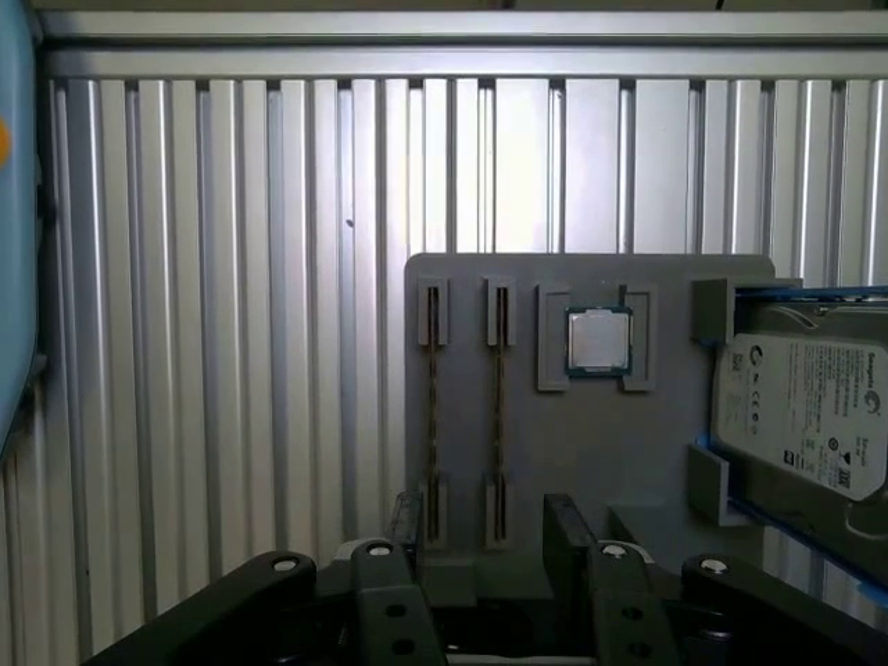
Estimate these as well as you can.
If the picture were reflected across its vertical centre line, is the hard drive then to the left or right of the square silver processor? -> left
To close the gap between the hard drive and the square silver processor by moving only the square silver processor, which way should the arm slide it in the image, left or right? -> right
